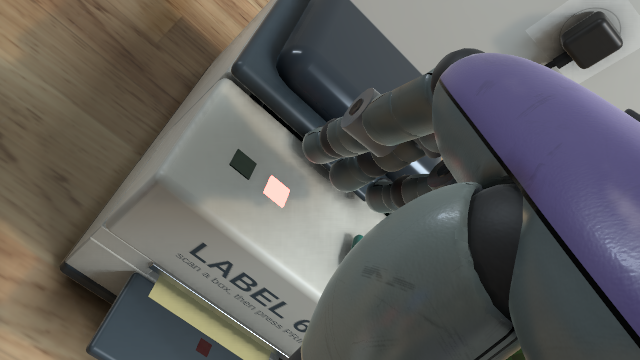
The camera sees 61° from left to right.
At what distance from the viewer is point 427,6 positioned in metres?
0.508

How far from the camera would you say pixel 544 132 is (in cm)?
8.5

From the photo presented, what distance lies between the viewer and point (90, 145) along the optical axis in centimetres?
29.0

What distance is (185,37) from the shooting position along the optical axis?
38.2 centimetres

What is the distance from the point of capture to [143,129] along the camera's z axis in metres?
0.319

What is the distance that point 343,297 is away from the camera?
0.091 metres

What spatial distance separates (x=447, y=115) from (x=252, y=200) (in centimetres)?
11.8

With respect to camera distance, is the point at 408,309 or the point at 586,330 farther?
the point at 408,309

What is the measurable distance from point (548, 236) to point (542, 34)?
485 mm

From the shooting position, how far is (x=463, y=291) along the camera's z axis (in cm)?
7.9

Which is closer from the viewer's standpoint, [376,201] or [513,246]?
[513,246]

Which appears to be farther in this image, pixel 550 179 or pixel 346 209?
pixel 346 209

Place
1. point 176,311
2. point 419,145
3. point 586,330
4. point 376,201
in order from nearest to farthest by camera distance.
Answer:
point 586,330 < point 419,145 < point 376,201 < point 176,311

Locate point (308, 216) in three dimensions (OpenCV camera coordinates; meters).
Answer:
(-0.005, 0.015, 0.231)

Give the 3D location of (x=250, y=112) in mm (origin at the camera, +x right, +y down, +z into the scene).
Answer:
(-30, -29, 236)

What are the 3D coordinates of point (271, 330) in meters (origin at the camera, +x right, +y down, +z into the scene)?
(-0.021, 0.065, 0.236)

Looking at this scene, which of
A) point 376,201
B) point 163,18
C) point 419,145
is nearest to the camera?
point 419,145

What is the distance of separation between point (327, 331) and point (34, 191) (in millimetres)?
215

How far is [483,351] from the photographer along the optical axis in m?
0.082

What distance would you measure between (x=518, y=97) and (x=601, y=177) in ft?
0.092

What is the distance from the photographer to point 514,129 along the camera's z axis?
0.293 ft

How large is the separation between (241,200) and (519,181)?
14.1 cm

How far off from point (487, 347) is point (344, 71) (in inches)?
7.34
